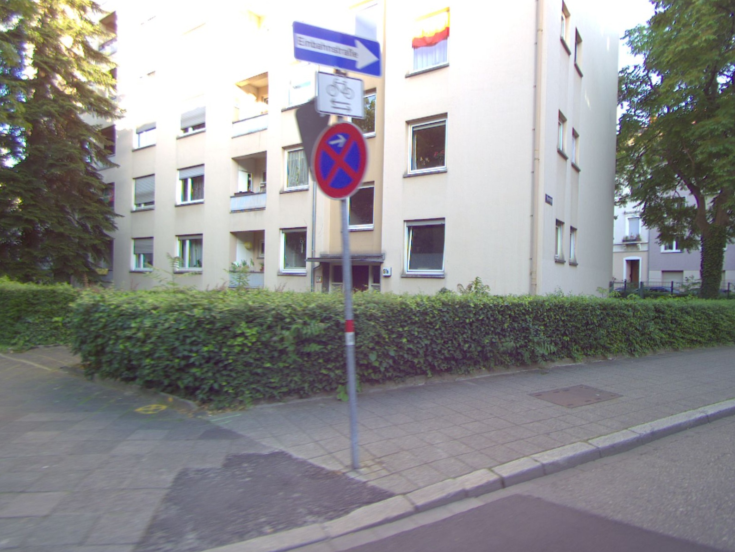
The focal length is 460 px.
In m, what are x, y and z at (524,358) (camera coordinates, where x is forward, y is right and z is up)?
(7.71, 2.70, -1.35)

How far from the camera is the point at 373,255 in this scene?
43.6 feet

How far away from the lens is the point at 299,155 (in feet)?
12.3

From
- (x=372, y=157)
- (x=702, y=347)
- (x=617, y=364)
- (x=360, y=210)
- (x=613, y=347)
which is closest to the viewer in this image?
(x=372, y=157)

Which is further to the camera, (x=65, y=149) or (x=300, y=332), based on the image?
(x=65, y=149)

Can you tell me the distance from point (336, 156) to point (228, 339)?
248cm

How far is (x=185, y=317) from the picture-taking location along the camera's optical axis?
495 cm

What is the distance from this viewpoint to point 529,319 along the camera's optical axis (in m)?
7.53

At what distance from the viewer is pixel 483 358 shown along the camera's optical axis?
7201mm

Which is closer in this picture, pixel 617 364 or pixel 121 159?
pixel 617 364

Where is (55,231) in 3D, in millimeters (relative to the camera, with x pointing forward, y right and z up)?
(18237, -12120, 1676)

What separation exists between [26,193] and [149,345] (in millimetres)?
16007

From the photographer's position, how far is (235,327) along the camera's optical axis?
5.07 m

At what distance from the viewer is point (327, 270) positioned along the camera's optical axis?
15.1 metres

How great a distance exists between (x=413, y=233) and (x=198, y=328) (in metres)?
10.1

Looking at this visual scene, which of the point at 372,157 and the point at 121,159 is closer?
the point at 372,157

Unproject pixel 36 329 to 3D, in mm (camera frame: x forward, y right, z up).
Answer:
(8860, -6250, -973)

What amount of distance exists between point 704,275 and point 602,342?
40.2 ft

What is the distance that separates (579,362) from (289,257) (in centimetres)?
1182

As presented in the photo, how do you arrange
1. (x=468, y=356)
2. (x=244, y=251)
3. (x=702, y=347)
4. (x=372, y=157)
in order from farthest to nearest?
(x=244, y=251), (x=702, y=347), (x=468, y=356), (x=372, y=157)

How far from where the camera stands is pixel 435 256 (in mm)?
15418

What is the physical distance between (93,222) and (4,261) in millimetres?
3371

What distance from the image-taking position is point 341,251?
14.8 m
